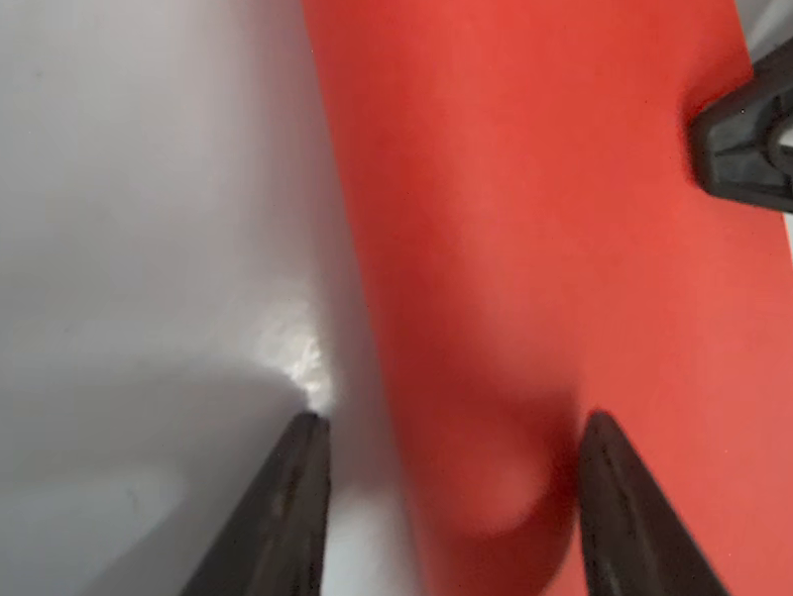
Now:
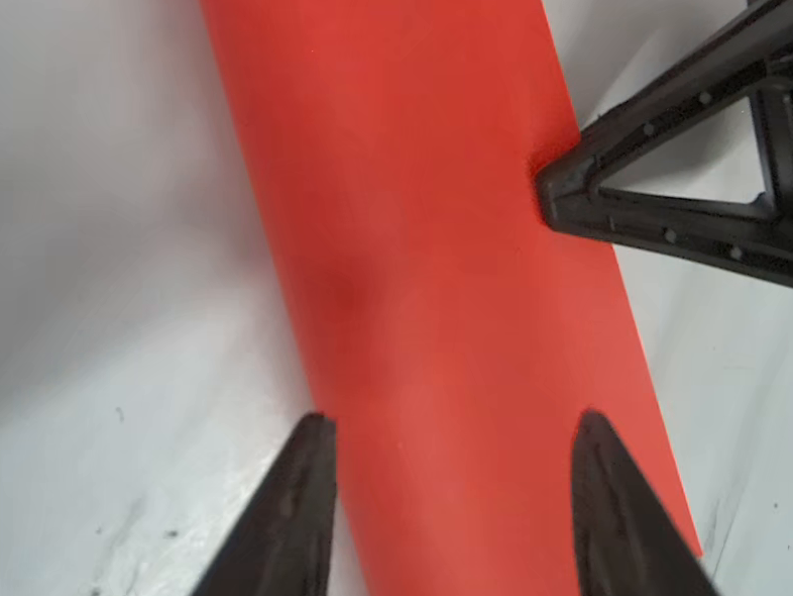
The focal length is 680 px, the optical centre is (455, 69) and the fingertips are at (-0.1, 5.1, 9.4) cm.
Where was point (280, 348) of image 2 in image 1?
[350, 354]
